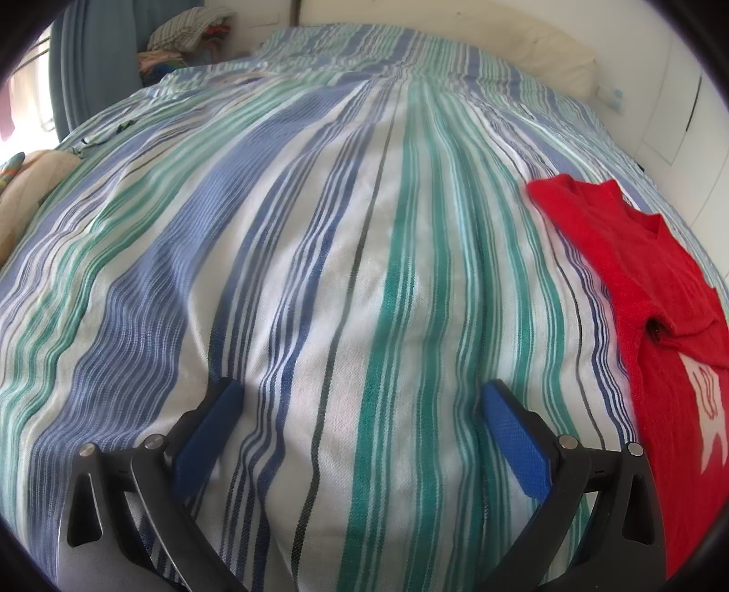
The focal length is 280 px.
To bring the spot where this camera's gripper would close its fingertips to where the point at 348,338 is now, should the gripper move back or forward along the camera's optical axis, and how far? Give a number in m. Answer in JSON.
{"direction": "back", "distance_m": 0.039}

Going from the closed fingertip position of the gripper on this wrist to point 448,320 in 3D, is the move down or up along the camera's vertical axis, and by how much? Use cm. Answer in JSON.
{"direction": "up", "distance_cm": 2.7}

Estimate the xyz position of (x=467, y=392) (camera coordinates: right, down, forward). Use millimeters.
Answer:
(35, 30, 83)

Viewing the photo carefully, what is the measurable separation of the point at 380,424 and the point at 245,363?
0.153ft

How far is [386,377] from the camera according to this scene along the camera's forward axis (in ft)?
0.275

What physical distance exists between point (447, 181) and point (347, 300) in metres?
0.113

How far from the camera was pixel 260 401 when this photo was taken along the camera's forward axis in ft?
0.253

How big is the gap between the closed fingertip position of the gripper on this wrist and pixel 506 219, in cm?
12.2

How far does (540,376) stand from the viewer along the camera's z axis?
87 millimetres

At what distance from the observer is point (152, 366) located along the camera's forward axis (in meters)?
0.078

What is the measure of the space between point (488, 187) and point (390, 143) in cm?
8.0

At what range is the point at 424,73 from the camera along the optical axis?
61.4 centimetres

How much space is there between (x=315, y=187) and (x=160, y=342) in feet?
0.357

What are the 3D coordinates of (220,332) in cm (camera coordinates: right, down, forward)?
(-5.0, 1.1, 8.9)

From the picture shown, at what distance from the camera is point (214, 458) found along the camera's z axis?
6.2 centimetres

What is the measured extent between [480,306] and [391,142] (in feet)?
0.497

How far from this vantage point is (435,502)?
62 millimetres

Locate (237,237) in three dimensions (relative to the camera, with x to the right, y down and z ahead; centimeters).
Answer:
(-5.7, -2.9, 11.7)

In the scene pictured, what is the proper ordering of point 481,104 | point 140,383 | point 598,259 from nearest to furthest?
point 140,383, point 598,259, point 481,104

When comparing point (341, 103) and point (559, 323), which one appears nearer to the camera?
point (559, 323)

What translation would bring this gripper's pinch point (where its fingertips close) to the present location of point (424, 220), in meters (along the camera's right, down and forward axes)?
(0.031, -0.074, 0.001)

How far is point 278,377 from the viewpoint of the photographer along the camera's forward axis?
8.2cm

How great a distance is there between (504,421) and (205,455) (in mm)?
86

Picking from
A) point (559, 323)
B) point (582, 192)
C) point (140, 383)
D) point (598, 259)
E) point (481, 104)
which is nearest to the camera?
point (140, 383)

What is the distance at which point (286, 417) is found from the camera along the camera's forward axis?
0.245ft

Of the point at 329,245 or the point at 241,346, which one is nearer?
the point at 241,346
